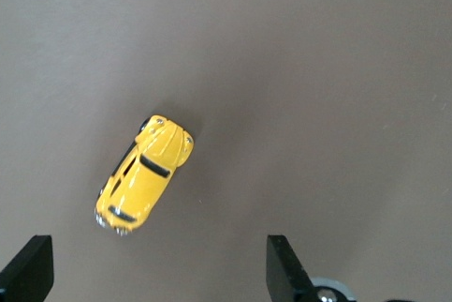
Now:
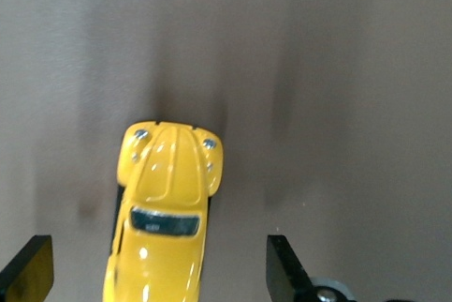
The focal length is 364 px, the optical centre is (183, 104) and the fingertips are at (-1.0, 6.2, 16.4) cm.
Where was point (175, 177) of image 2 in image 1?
[167, 149]
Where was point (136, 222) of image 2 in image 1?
[141, 160]
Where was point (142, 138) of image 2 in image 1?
[159, 123]
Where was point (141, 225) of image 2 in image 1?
[144, 162]
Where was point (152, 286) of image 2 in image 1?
[130, 195]
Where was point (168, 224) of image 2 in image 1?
[156, 168]
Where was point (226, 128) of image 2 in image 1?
[198, 136]
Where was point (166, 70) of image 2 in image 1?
[177, 92]
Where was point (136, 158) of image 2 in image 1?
[152, 131]
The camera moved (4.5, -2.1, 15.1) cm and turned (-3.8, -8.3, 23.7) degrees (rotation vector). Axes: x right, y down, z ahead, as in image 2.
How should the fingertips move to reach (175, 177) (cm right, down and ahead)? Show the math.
In image 1: (167, 149)
Lens distortion: small
Corrected for the turn = (167, 149) rotated by (3.8, 8.3, -23.7) degrees = (233, 117)
Disparity in y = 117 - 177 = -60 px
Pixels from centre = 117 - 104 = 13 px
Depth = (focal length × move down - pixels from centre × move ahead) / disparity = (364 × (-2.1) - 13 × 15.1) / (-60) = (-764.4 - 196.3) / (-60) = -960.7 / (-60) = 16.0 cm
Right of the camera = (x - centre x) × depth / focal length = (175 - 183) × 16.0 / 364 = -0.4 cm
Down from the camera = (y - centre y) × depth / focal length = (177 - 104) × 16.0 / 364 = 3.2 cm
From the fingertips = (right, down, depth) - fingertips = (-0.4, 3.2, 16.0) - (-1.0, 6.2, 16.4) = (0.6, -3.0, -0.4) cm
If I closed now, would that point be between the fingertips? no
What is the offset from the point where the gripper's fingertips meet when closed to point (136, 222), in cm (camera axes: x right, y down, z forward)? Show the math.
In image 1: (141, 160)
Lens distortion: small
Corrected for the turn = (141, 160) rotated by (3.8, 8.3, -23.7) degrees = (213, 137)
Disparity in y = 137 - 222 = -85 px
Pixels from centre = 137 - 104 = 33 px
Depth = (focal length × move down - pixels from centre × move ahead) / disparity = (364 × (-2.1) - 33 × 15.1) / (-85) = (-764.4 - 498.3) / (-85) = -1262.7 / (-85) = 14.9 cm
Right of the camera = (x - centre x) × depth / focal length = (136 - 183) × 14.9 / 364 = -1.9 cm
Down from the camera = (y - centre y) × depth / focal length = (222 - 104) × 14.9 / 364 = 4.8 cm
From the fingertips = (right, down, depth) - fingertips = (-1.9, 4.8, 14.9) - (-1.0, 6.2, 16.4) = (-0.9, -1.4, -1.5) cm
If I closed now, would that point be between the fingertips? maybe
